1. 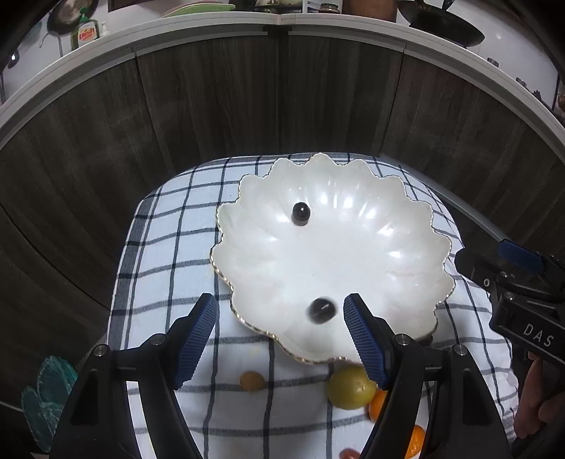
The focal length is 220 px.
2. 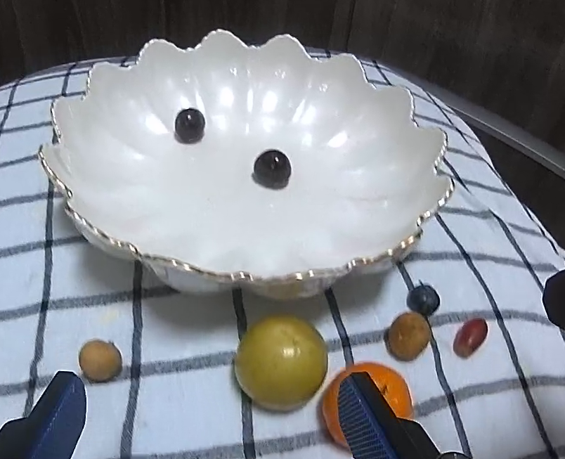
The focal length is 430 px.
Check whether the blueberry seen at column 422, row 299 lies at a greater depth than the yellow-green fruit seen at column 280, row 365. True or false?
true
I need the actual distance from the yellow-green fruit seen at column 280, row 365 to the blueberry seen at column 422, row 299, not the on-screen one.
12.0 cm
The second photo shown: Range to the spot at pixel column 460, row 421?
22.3 cm
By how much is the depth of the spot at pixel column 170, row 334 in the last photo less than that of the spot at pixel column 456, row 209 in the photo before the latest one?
22.6 cm
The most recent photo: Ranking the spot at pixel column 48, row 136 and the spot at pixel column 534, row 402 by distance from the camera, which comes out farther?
the spot at pixel column 48, row 136
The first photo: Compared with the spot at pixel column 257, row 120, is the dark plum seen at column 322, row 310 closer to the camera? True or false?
true
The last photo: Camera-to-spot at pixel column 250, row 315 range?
25.7 cm
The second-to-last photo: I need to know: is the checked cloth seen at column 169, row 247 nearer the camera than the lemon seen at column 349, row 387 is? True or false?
false
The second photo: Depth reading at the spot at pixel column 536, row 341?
26.7 cm
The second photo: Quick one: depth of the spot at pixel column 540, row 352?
26.1 cm
